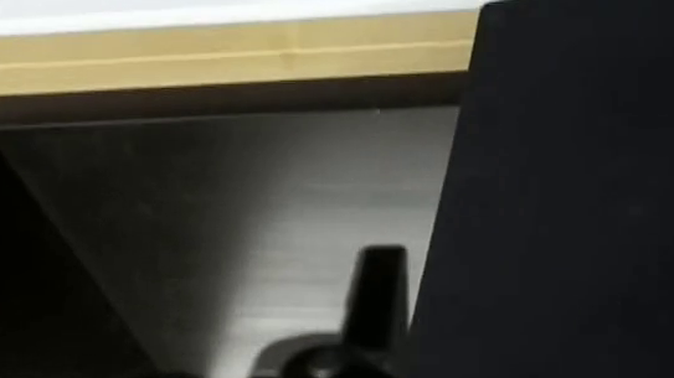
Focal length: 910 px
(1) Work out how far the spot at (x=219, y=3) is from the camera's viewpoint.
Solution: 68.5 centimetres
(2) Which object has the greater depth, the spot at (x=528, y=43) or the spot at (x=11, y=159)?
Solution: the spot at (x=11, y=159)
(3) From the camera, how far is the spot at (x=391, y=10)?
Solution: 62.6 centimetres
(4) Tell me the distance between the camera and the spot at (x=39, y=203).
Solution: 73.6 centimetres
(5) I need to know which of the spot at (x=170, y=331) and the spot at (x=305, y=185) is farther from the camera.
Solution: the spot at (x=170, y=331)
